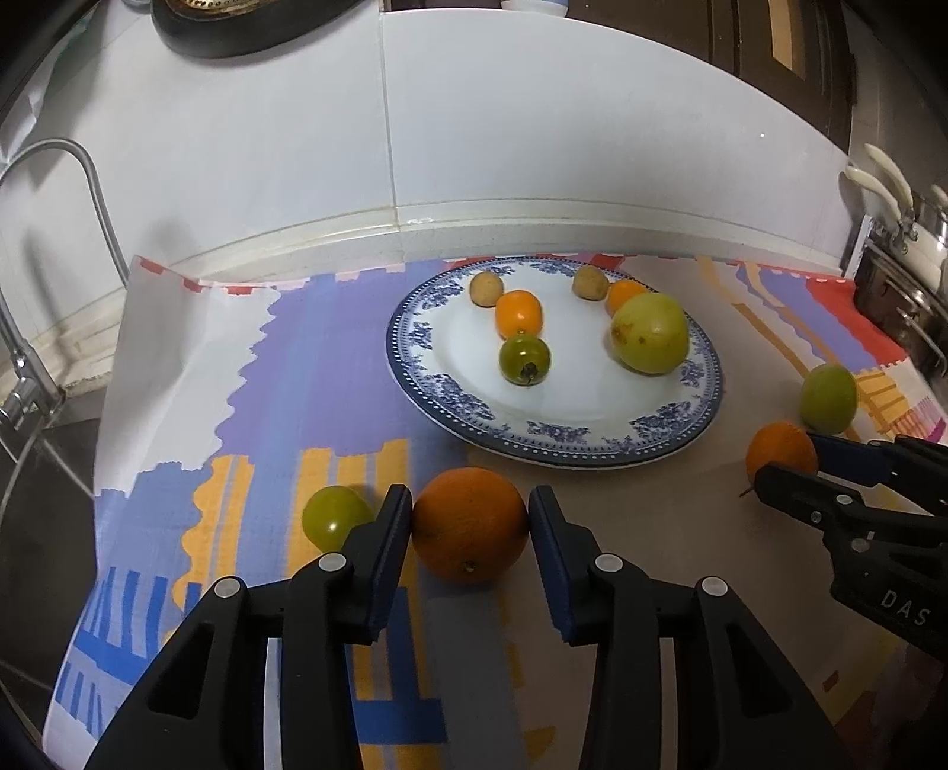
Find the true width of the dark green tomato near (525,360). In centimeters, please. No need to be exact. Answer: 3 cm
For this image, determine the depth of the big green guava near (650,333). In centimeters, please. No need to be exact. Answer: 18 cm
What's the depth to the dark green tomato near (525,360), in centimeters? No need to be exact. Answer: 19 cm
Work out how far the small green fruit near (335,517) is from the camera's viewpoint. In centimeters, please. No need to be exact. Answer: 12 cm
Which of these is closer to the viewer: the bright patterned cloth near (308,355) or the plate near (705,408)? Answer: The plate
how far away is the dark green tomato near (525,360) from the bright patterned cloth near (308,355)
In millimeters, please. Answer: 146 mm
